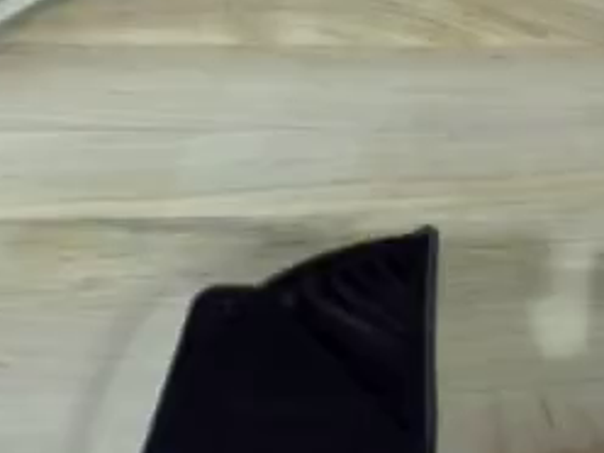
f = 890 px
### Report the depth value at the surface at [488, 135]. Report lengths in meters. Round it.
approx. 0.47 m

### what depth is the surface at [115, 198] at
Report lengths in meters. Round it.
approx. 0.47 m

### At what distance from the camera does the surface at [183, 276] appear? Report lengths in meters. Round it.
approx. 0.47 m

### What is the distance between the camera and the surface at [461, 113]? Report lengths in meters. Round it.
approx. 0.47 m

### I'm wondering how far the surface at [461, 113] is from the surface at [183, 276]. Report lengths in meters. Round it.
approx. 0.17 m

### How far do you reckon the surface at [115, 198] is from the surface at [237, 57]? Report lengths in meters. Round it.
approx. 0.10 m

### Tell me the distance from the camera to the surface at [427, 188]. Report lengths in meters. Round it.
approx. 0.46 m

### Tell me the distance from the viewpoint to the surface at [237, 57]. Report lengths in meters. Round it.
approx. 0.48 m

